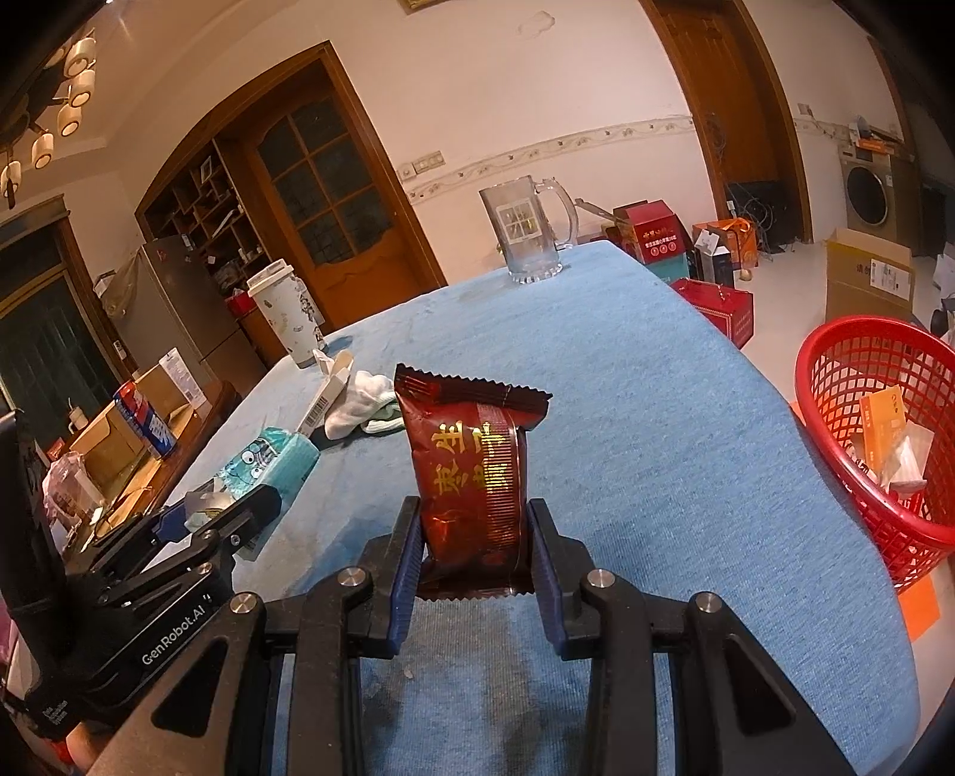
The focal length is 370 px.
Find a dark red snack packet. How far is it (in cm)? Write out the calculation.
Pixel: (465, 427)
Opposite edges: (452, 597), (473, 379)
Span in the image = √((473 - 452)² + (597 - 379)²) = 219 px
Actual span ≈ 7.0 cm
Depth = focal length · actual span / span in the image = 370 · 7.0 / 219 = 11.8 cm
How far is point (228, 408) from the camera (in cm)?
70.9
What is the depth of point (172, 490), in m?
0.428
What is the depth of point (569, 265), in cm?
49.8
